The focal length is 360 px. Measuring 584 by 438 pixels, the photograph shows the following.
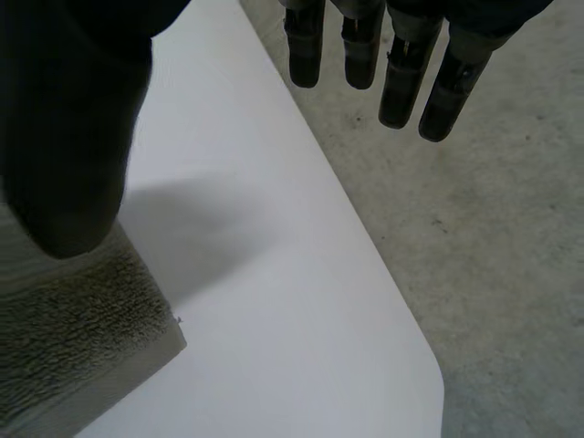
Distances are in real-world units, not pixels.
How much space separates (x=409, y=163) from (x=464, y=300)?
22.9 centimetres

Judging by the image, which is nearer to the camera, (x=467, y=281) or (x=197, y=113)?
(x=197, y=113)

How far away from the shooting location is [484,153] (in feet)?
1.638

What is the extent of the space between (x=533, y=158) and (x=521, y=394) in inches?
14.13

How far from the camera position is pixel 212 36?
483 millimetres

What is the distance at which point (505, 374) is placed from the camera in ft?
1.801

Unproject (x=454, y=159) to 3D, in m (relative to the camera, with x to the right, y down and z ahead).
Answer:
(0.240, -0.082, 0.517)

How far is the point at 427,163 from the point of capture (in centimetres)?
53.5

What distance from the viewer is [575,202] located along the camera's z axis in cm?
46.4

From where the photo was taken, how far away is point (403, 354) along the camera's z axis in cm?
52.5

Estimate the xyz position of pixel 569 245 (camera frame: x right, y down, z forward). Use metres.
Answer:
(0.377, 0.040, 0.477)

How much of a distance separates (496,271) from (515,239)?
54 mm

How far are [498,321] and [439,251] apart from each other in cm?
13.5

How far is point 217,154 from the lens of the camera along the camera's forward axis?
396 mm

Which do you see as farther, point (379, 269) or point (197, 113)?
point (379, 269)

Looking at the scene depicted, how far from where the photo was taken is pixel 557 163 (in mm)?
464

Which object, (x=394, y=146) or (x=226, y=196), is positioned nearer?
(x=226, y=196)

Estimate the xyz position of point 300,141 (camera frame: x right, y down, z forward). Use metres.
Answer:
(0.018, -0.114, 0.554)

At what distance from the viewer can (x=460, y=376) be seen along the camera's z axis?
22.93 inches

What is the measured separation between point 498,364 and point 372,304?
9.04 inches

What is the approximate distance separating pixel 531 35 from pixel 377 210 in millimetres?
304
